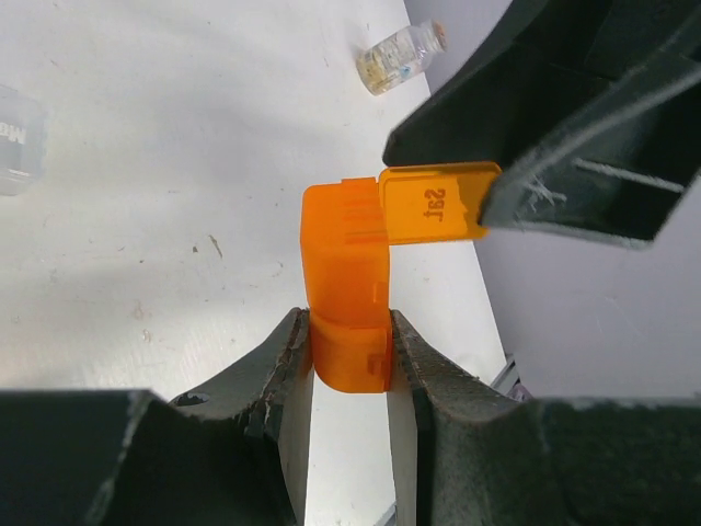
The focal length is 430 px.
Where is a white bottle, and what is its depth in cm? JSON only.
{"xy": [402, 55], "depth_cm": 46.9}
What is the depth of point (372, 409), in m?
0.365
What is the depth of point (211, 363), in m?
0.250
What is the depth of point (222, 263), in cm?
27.4
